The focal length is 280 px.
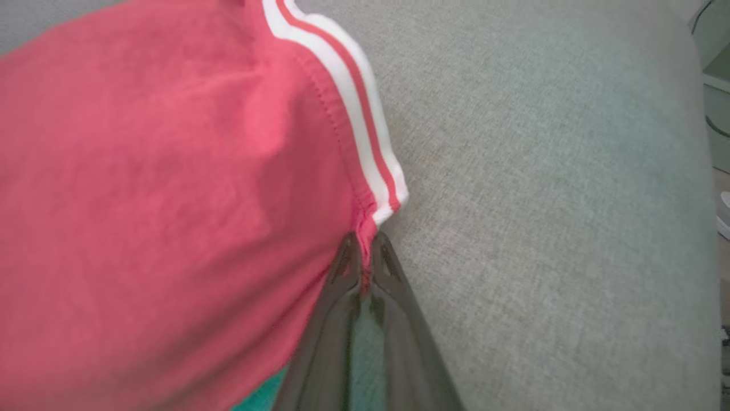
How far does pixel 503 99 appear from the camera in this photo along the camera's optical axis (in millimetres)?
143

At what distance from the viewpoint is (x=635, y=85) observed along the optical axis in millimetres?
167

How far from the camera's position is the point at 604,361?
95mm

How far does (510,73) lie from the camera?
0.154m

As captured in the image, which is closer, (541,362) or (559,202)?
(541,362)

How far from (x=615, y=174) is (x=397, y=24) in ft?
0.477

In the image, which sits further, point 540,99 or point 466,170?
point 540,99

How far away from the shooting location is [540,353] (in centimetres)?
9.2

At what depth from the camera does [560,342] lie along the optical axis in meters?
0.095

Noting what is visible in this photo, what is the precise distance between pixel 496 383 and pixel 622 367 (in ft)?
0.170

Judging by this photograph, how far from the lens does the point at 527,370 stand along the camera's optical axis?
3.51 inches

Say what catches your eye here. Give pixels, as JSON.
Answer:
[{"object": "garment", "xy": [171, 200]}]

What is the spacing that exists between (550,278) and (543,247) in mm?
12

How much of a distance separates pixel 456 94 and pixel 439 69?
0.020 meters

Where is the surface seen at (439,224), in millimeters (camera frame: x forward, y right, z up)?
(107, 28, -2)

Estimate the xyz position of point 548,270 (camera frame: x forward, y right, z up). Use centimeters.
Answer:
(10.5, 7.0, -1.9)

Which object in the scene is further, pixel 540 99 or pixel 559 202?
pixel 540 99

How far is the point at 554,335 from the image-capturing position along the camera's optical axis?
0.095 meters
